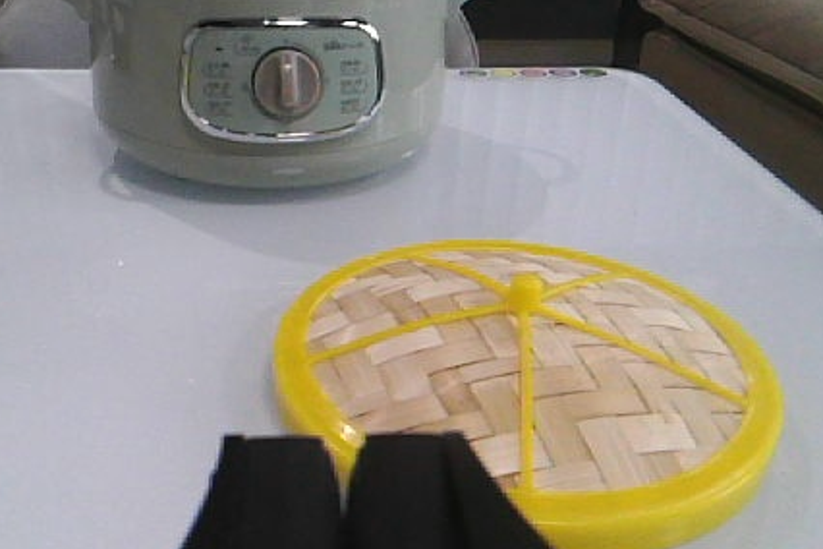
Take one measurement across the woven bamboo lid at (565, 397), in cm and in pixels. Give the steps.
Actual span ≈ 21.2 cm
Edge pixels: (301, 296), (761, 473)
Span in pixels = sqrt((761 - 301)^2 + (473 - 296)^2) = 493 px
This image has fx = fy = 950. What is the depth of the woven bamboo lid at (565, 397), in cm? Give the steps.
Depth = focal length * actual span / span in pixels = 950 * 21.2 / 493 = 40.9 cm
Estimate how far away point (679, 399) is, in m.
0.38
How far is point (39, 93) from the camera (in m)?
0.78
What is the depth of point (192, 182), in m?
0.63
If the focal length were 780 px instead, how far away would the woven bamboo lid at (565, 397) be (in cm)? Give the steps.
Depth = focal length * actual span / span in pixels = 780 * 21.2 / 493 = 33.5 cm
